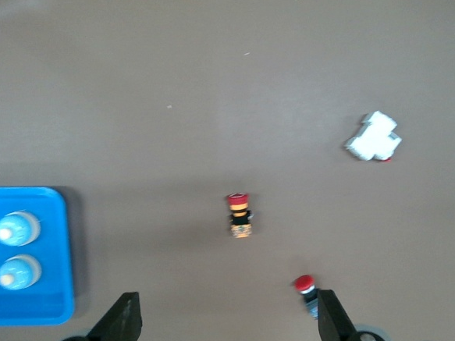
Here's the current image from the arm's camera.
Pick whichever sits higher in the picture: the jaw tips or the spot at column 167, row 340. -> The jaw tips are higher in the picture.
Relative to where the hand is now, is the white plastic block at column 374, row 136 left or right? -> To line up with the white plastic block at column 374, row 136, the gripper must shift right.
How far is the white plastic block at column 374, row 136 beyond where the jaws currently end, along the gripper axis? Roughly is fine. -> Looking down the gripper's axis, the fingertips are behind the white plastic block at column 374, row 136 by 37 centimeters.
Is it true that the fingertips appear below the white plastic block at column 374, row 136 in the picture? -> Yes.
